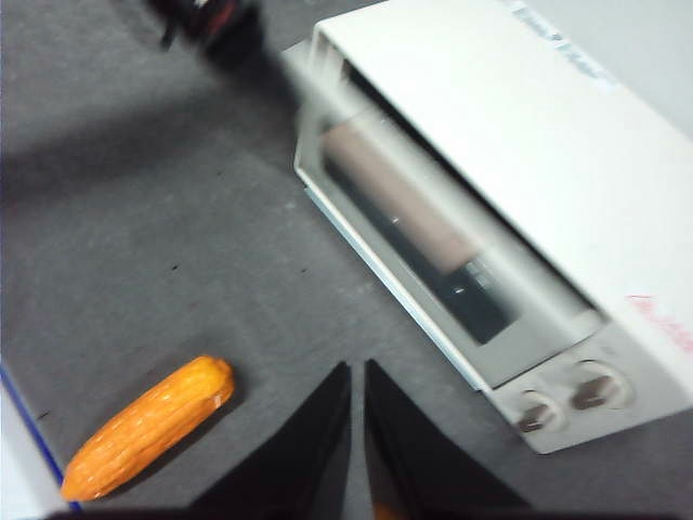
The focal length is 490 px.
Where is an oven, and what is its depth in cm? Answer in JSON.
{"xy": [487, 120], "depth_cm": 35.5}
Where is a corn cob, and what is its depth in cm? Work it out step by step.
Position in the image: (146, 426)
Endpoints: (127, 406), (164, 453)
Apparent size = sqrt((164 - 127)^2 + (453 - 406)^2) = 60 px
True size: about 4.3 cm
Distance = focal length * true size / apparent size = 490 * 4.3 / 60 = 35.1 cm
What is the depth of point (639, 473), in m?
0.46
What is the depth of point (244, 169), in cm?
53.4
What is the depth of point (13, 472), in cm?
35.0
